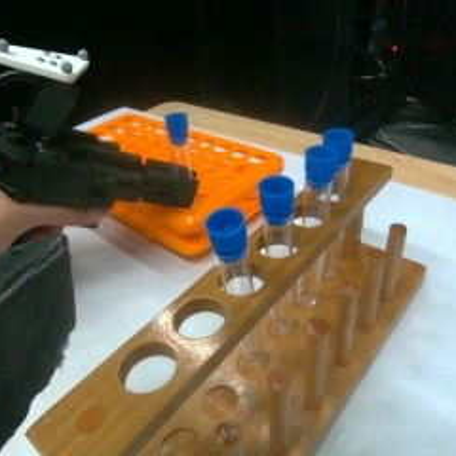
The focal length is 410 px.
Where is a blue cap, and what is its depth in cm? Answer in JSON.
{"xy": [274, 185], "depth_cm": 18.9}
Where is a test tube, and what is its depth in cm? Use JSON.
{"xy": [320, 156], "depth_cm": 21.0}
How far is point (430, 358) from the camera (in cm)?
24.5
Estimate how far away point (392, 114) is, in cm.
205.8
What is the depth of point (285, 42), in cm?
154.1
